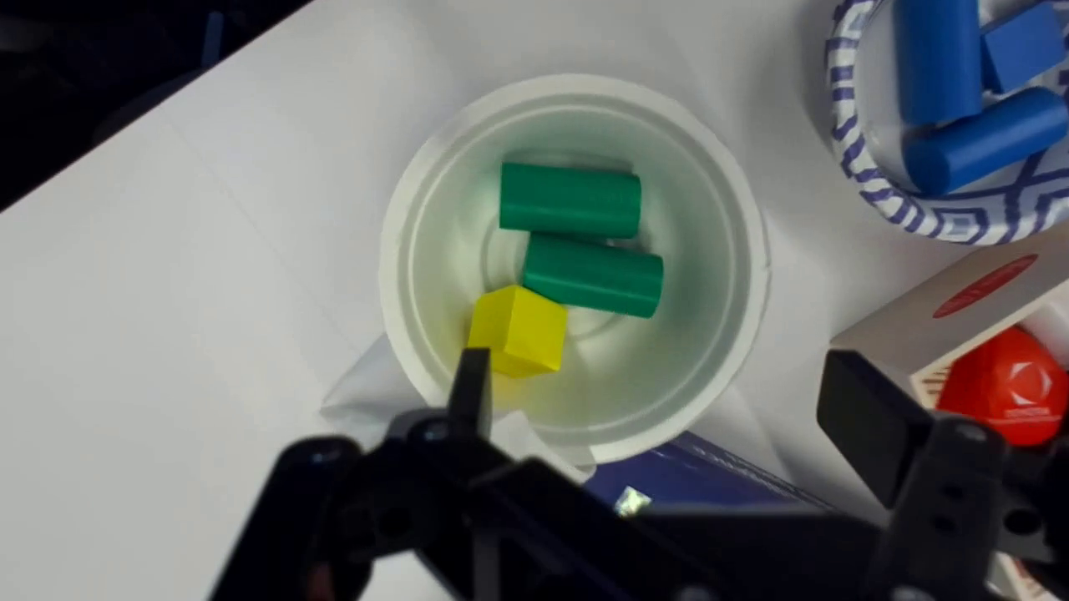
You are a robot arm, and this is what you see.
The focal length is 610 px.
breadth of the yellow block @ (519, 333): 43 mm
the bowl @ (697, 204) distance from viewpoint: 266 mm
the yellow block @ (519, 333) z-depth: 256 mm
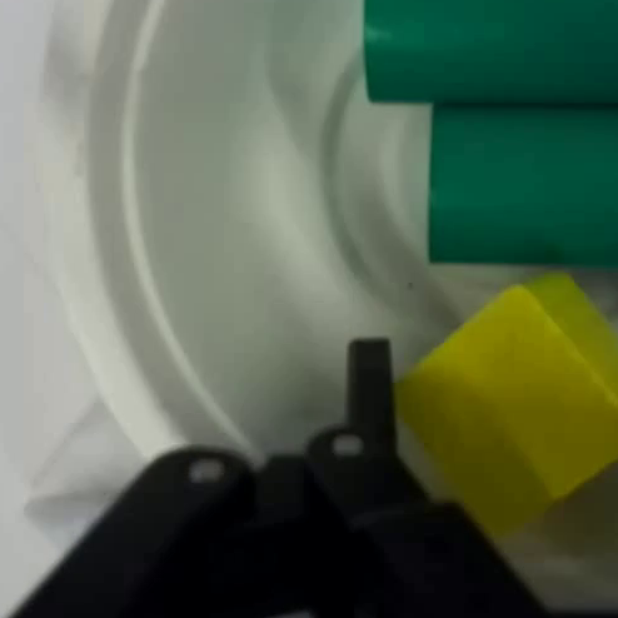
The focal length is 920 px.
the yellow block @ (532, 404) distance from viewpoint: 149 mm
